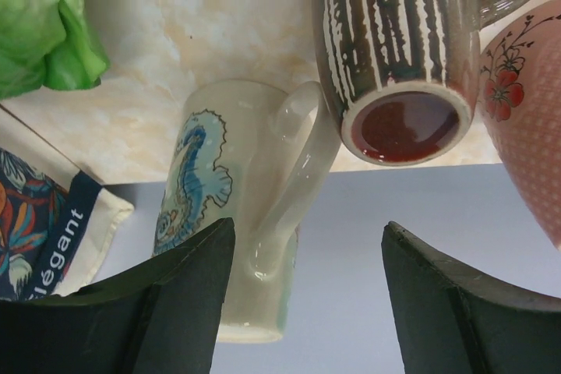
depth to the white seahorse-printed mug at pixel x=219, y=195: 169 mm.
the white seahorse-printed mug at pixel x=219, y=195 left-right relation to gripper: Left.
